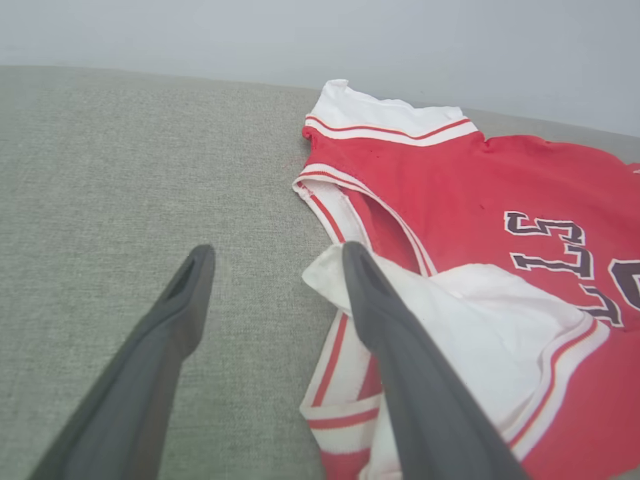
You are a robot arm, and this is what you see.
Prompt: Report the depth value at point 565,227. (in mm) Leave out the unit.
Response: 261

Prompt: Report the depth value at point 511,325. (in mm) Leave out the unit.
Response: 174

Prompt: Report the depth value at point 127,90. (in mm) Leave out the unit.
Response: 277

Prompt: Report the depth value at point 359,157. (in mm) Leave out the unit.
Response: 257

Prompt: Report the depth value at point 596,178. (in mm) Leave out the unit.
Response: 287

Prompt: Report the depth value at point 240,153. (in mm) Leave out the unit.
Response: 242

